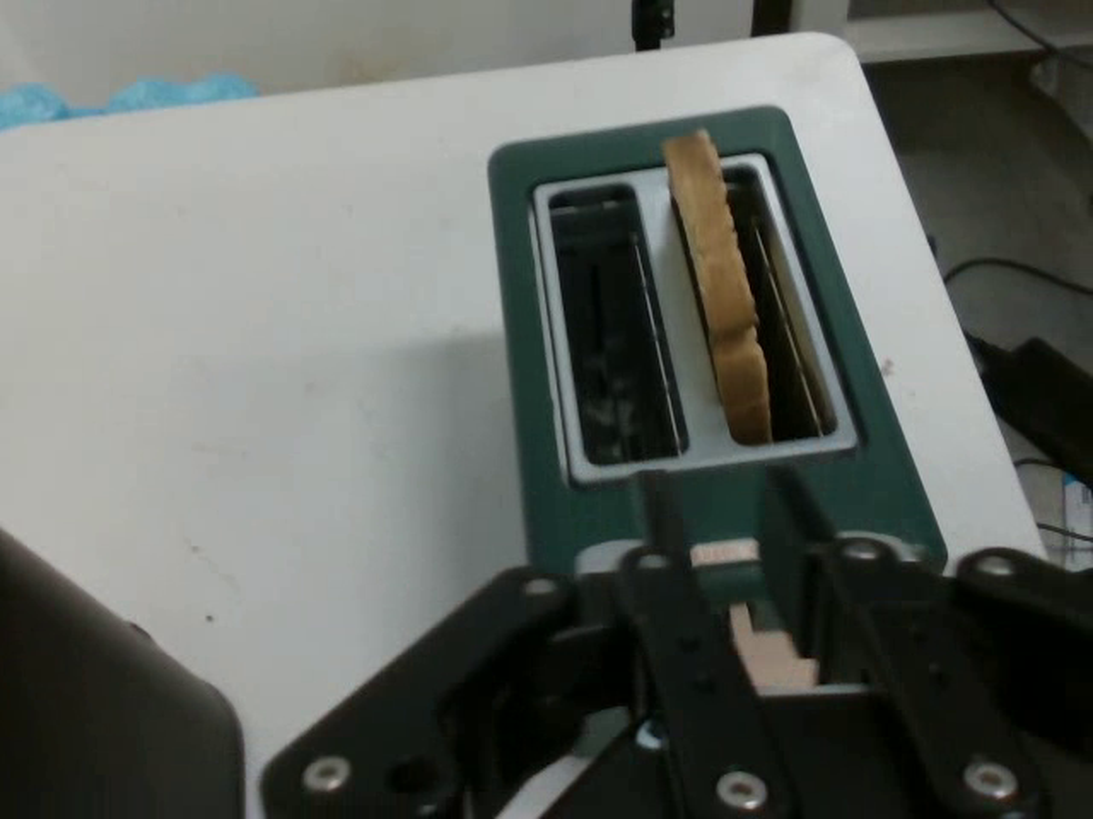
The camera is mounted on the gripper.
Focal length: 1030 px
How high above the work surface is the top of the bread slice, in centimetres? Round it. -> 21 centimeters
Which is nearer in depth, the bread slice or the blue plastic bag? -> the bread slice
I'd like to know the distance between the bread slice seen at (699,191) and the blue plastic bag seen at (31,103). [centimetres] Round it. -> 72 centimeters
